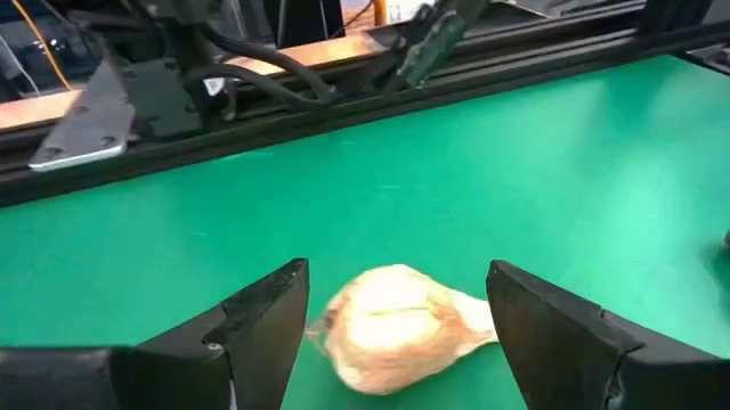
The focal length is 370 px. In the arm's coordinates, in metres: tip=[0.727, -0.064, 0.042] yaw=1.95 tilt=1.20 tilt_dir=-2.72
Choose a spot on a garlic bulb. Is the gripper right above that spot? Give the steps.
Garlic bulb: pixel (392, 325)
Where the gripper would land: (403, 286)
Error right in the image ≈ -0.005 m
Error up in the image ≈ -0.012 m
Image right, in the arm's axes = (cos(yaw), sin(yaw)) = (cos(1.95), sin(1.95)) = (-0.370, 0.929)
Image up, in the arm's axes = (-sin(yaw), cos(yaw)) = (-0.929, -0.370)
Move = error right * image right + error up * image up = -0.005 * (-0.370, 0.929) + (-0.012) * (-0.929, -0.370) = (0.013, 0.000) m
New position = tip + move = (0.727, -0.064) + (0.013, 0.000) = (0.740, -0.064) m
Length of the move = sqrt(0.013^2 + 0.000^2) = 0.013 m
Lined up (within 0.02 m)? 0.013 < 0.02, so yes
